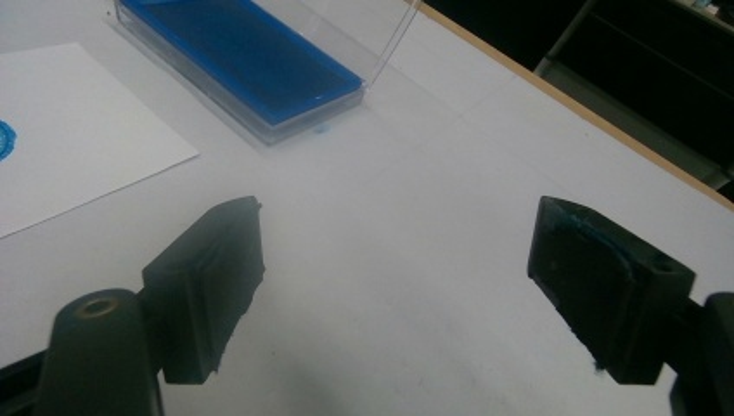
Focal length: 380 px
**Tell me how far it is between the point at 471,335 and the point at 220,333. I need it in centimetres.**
I'd say 12.5 cm.

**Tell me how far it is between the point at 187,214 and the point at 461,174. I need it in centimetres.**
I'd say 16.5 cm.

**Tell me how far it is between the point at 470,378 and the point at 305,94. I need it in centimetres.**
I'd say 17.1 cm.

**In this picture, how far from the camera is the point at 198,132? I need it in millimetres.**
Looks like 194 mm.

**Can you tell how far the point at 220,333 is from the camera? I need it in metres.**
Close to 0.074 m.

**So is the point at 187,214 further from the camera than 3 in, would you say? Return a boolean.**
true

